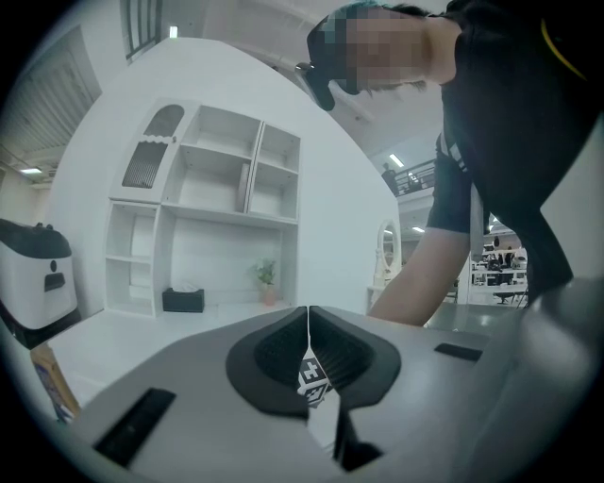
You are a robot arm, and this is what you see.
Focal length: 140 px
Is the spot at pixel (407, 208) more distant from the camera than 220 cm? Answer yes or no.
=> yes
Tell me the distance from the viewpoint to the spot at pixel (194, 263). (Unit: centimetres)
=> Roughly 70.2 cm.
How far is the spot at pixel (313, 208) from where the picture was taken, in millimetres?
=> 1179 mm from the camera.
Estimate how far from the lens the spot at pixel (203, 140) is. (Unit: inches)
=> I'd say 29.7 in.
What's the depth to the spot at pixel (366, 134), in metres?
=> Somewhere near 4.905 m.
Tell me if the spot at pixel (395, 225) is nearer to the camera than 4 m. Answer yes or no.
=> yes
